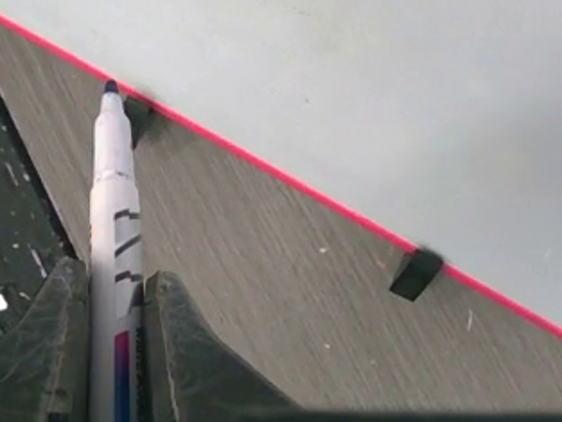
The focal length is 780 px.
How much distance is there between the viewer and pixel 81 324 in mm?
114

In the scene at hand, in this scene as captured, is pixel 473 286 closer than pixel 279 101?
No

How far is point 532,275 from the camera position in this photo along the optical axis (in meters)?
0.350

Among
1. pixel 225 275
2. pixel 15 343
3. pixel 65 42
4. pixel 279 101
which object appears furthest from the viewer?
pixel 225 275

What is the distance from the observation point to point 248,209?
41.8 cm

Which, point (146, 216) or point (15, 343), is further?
point (146, 216)

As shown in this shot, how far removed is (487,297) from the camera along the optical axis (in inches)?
15.67

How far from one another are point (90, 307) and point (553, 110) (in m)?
0.203

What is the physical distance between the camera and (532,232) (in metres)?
0.331

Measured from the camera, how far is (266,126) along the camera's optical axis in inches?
14.36

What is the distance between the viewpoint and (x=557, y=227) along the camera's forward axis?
12.69 inches

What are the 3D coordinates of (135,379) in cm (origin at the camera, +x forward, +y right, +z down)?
(11.8, -2.2, 2.6)

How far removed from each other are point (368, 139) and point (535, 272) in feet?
0.290

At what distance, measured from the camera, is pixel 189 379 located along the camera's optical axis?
0.090 meters

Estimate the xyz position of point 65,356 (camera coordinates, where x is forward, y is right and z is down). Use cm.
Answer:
(9.5, -2.7, 1.8)

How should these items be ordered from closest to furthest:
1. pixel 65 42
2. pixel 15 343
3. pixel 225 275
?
pixel 15 343 → pixel 65 42 → pixel 225 275

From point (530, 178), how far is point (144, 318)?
0.221 meters

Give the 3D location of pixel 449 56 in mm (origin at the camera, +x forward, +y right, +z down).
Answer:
(287, 58, -55)

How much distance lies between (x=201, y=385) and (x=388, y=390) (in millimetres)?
335

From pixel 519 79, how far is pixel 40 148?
0.272m

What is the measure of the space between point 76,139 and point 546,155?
0.252m

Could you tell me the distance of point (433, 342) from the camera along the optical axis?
40.5 cm

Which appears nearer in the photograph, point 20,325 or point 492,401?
point 20,325
